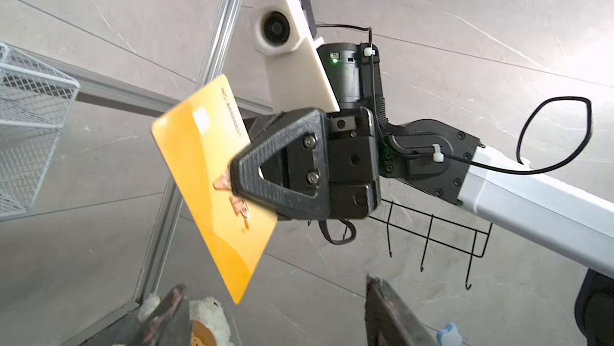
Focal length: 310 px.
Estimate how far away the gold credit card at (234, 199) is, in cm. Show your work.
True size ≈ 7.9 cm
Edge pixels: (186, 99), (261, 255)
Size in the image = √((261 − 186)² + (255 − 99)²) = 173 px
Depth = focal length × true size / size in the image = 310 × 7.9 / 173 = 14.2 cm
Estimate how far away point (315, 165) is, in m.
0.192
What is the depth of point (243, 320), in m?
0.700
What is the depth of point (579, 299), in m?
0.311
